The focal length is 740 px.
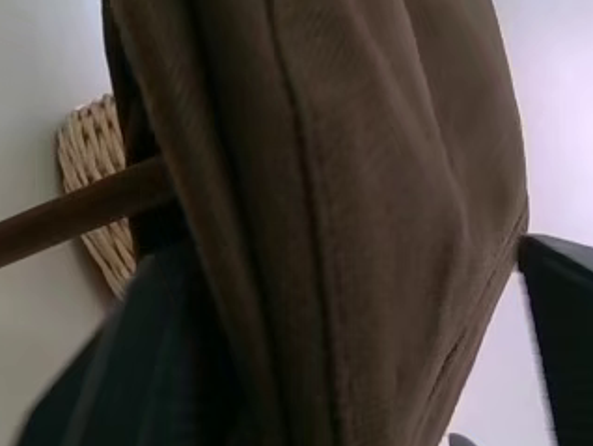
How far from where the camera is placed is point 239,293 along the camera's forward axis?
73 millimetres

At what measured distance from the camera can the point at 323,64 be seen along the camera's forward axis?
7.8cm

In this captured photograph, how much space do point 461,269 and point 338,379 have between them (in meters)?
0.033

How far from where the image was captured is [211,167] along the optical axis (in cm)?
7.5

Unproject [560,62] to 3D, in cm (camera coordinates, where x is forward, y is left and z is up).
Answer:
(81.4, -28.8, 17.6)

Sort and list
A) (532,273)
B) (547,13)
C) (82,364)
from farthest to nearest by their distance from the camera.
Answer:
(547,13), (532,273), (82,364)

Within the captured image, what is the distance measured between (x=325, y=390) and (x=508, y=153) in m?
0.085

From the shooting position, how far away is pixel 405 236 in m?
0.084

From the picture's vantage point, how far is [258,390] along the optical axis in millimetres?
74

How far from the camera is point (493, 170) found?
5.34 inches

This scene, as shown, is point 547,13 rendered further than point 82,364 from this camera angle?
Yes

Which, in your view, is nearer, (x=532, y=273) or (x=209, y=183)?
(x=209, y=183)

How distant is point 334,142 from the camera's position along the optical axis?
0.246 feet

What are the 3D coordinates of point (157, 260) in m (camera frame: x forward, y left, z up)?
(0.086, 0.016, -0.004)

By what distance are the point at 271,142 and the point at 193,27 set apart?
0.017 metres

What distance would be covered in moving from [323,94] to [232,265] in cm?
2.0

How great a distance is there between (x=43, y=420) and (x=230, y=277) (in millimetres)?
22

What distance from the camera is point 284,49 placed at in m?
0.076

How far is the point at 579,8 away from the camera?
2.724 feet

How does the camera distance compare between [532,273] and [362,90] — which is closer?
[362,90]

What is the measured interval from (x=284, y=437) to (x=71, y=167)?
41.8cm

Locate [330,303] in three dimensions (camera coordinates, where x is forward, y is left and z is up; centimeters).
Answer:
(7.3, -0.3, -0.8)

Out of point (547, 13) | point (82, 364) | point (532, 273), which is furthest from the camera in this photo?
point (547, 13)
